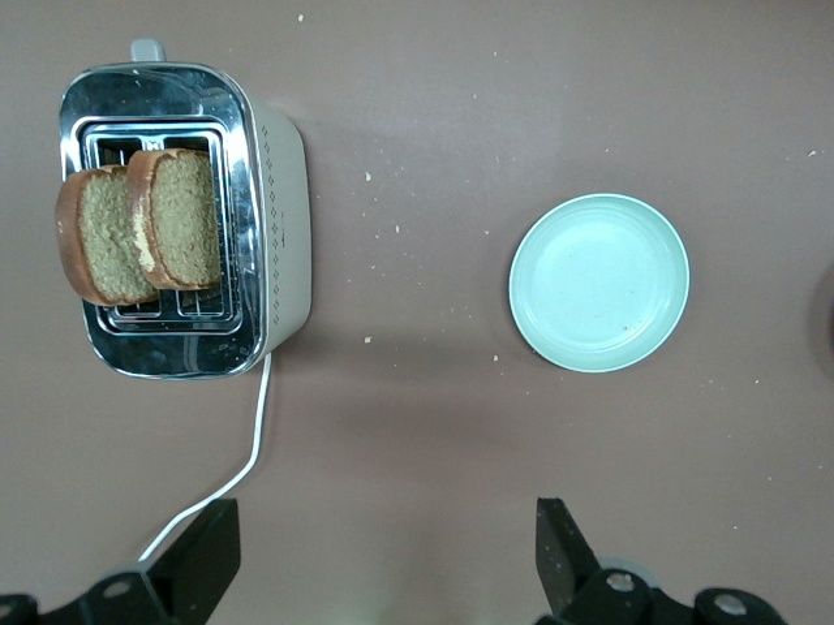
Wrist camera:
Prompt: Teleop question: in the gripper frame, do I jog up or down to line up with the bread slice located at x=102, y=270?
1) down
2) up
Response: 2

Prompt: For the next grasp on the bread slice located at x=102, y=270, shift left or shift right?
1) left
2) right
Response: 1

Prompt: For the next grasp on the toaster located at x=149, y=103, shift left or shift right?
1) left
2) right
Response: 1

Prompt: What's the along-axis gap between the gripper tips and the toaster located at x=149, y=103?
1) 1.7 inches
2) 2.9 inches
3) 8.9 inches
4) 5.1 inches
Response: 3

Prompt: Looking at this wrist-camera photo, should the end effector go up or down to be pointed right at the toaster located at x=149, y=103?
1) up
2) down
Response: 1

